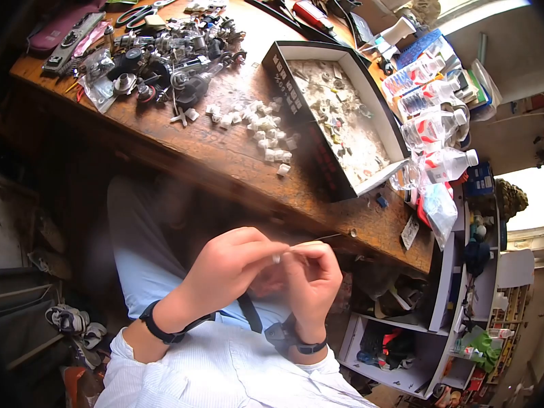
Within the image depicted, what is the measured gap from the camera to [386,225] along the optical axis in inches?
16.71

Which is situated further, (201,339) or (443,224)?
(443,224)

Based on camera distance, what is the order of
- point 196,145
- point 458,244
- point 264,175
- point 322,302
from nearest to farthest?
point 322,302, point 196,145, point 264,175, point 458,244

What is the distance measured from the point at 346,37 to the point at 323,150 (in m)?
0.543

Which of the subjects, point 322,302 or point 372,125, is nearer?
point 322,302

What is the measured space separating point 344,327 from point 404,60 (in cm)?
168.7

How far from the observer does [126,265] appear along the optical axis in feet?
1.312

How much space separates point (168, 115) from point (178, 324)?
28.5cm

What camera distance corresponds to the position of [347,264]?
4.125 ft

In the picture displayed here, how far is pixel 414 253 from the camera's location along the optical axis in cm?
47.5

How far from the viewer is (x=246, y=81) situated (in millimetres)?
325

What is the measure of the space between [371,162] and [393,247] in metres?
0.209

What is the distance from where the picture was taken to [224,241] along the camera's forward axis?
0.226 metres

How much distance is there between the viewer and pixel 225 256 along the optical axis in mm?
204

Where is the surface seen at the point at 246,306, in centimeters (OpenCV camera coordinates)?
(-6.8, 26.6, 49.6)

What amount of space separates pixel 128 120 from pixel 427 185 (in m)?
0.645

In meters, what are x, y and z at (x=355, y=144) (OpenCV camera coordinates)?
(0.174, -0.126, 0.406)

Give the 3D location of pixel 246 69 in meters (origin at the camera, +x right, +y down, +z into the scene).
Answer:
(-0.050, -0.250, 0.330)

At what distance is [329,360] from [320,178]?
0.354m

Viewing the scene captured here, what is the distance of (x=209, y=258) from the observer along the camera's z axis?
0.207 m

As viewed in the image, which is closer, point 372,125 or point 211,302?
point 211,302

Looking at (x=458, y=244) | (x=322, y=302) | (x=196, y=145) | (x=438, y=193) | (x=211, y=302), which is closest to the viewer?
(x=211, y=302)

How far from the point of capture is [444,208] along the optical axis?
44.5cm
